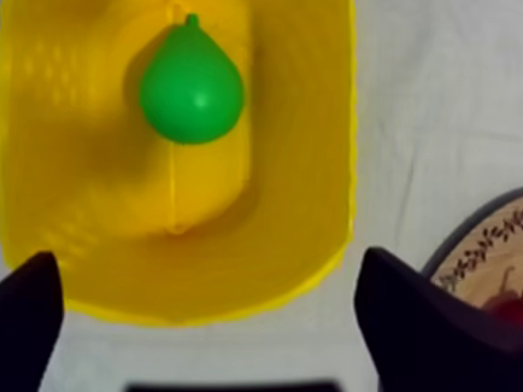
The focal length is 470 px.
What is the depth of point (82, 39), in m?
0.311
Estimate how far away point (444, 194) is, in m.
0.356
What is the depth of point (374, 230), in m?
0.358
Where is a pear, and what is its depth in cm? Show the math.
Position in the image: (191, 88)
Endpoints: (158, 50), (222, 134)
Size in the image = sqrt((222 - 158)**2 + (134 - 50)**2) = 106 px
Actual size ~ 6.6 cm
Distance from the camera = focal length * actual size / size in the image = 470 * 6.6 / 106 = 29.3 cm
